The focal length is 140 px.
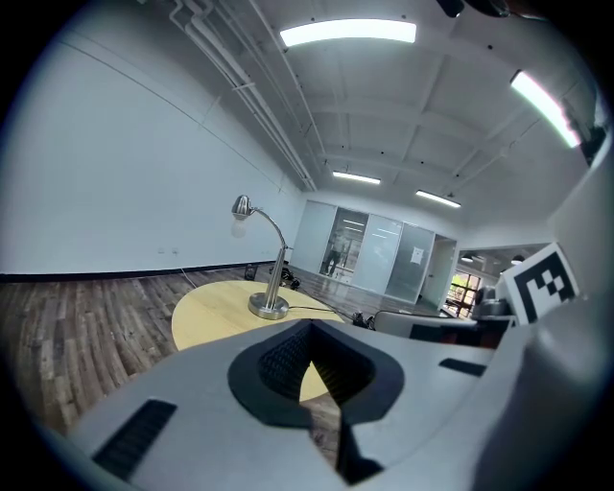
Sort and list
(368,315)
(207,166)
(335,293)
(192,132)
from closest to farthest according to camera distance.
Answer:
(192,132) → (207,166) → (368,315) → (335,293)

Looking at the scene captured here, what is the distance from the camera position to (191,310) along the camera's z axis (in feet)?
1.10

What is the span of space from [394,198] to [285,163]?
3.49 m

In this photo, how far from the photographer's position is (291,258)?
4973 mm

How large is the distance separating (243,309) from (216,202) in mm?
2347

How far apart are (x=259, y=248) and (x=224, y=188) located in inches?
69.00

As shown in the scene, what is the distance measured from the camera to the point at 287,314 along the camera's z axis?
516 mm

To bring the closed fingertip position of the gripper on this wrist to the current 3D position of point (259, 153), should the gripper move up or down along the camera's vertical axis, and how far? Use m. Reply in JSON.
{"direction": "up", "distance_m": 2.018}

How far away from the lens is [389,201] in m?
4.16

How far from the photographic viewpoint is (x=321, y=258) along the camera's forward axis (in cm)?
470.4

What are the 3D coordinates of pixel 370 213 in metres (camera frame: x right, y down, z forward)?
(1.950, -1.072, 4.330)

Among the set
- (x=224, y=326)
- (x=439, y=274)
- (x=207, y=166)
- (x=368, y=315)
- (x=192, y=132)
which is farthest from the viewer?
(x=439, y=274)

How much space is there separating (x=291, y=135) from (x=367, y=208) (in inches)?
120.57

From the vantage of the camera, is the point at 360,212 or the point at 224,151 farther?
the point at 360,212

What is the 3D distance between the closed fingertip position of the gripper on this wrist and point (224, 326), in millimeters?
370

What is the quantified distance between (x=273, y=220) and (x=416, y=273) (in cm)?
455.6

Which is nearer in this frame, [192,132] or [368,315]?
[192,132]

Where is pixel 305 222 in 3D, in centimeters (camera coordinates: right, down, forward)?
(-12.6, -82.9, 491.2)

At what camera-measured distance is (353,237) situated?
447.1 cm

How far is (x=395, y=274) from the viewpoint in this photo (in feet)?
13.19

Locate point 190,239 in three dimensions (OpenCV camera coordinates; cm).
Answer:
(-181.7, -12.0, 185.5)

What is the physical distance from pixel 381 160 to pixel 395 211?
165.9cm

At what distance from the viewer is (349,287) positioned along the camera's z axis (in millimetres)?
4173

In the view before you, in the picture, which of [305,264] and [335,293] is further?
[305,264]

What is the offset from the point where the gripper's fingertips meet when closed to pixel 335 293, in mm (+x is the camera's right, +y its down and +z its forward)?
(586, 1019, 3081)

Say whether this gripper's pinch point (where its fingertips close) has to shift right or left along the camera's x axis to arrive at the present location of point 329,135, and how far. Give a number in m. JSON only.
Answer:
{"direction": "right", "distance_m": 0.521}

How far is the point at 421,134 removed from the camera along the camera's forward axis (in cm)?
215.5
